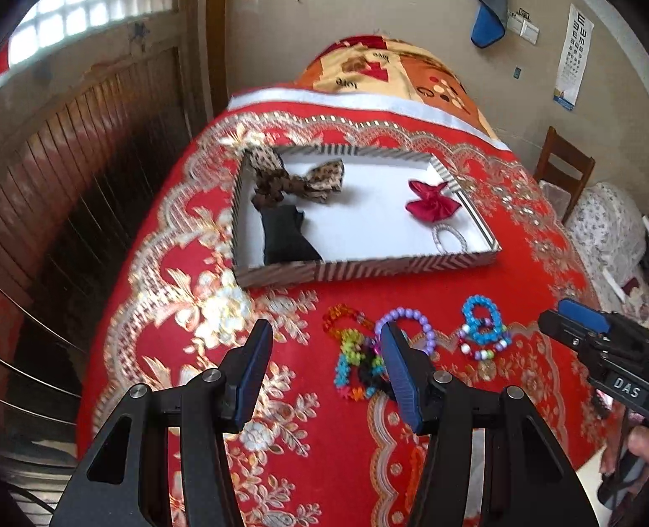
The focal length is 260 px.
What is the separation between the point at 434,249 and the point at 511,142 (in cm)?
96.9

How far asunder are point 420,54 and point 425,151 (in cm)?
43.6

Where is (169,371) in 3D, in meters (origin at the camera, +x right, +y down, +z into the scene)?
(-0.145, 0.100, 0.195)

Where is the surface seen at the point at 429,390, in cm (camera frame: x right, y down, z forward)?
(3.4, 4.1, 7.2)

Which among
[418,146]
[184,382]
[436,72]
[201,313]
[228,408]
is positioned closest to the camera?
[228,408]

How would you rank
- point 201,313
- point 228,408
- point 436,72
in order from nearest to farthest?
point 228,408 → point 201,313 → point 436,72

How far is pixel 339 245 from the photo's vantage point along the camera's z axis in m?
0.300

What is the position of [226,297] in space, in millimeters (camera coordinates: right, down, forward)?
(-99, 35, 247)

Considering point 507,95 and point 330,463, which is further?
point 507,95

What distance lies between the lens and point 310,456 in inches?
6.67

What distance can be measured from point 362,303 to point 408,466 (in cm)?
17.0

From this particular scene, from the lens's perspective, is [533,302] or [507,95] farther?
[507,95]

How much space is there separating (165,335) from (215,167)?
0.918 feet

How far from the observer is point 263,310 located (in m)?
0.244

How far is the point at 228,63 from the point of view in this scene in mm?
614

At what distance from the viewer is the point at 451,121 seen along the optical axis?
48.6 centimetres

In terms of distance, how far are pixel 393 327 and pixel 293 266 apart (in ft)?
0.458

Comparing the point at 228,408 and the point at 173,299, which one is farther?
the point at 173,299

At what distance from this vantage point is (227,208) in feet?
1.056

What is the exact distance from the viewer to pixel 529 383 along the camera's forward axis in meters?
0.213

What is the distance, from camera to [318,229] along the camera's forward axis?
0.311 m

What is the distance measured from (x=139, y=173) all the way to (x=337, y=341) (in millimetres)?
506

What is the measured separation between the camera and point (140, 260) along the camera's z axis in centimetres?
25.9
